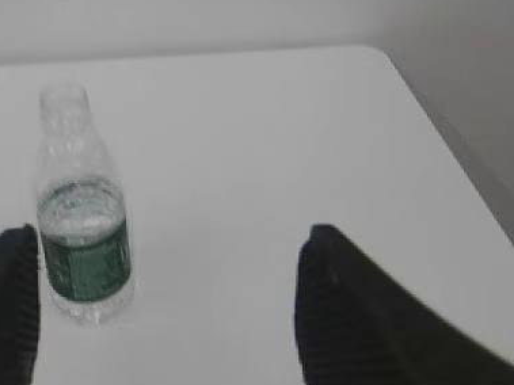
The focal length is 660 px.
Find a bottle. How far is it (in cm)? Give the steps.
Location: (77, 187)
Endpoints: (37, 208), (122, 198)
Size in the image = √((122 - 37)² + (208 - 198)²) = 86 px
Physical size ≈ 5.5 cm
Depth = focal length × physical size / size in the image = 660 × 5.5 / 86 = 42.2 cm
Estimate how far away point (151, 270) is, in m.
0.506
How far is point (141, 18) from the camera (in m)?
0.749
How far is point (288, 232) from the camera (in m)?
0.534
